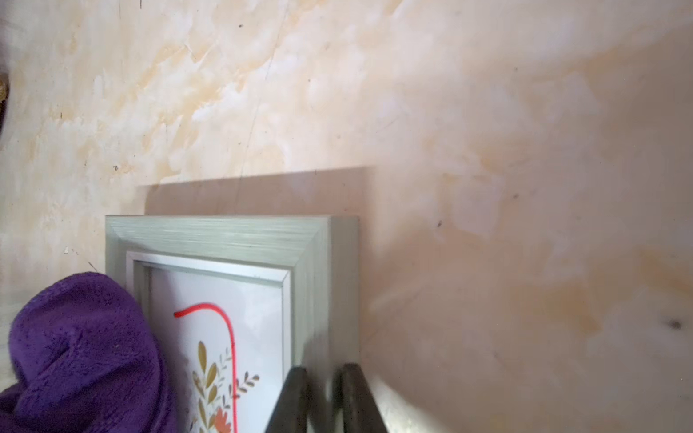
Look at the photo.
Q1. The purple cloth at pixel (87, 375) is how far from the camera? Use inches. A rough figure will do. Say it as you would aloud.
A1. Four inches.

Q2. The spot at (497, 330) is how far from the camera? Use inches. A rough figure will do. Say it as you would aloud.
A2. Three inches.

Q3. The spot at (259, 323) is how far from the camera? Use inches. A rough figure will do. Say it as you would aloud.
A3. Five inches.

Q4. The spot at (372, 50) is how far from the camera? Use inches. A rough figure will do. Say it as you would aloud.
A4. Four inches.

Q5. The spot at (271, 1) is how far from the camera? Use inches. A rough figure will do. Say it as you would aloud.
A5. Five inches.

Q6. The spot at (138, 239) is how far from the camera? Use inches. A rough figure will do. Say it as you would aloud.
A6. Five inches.

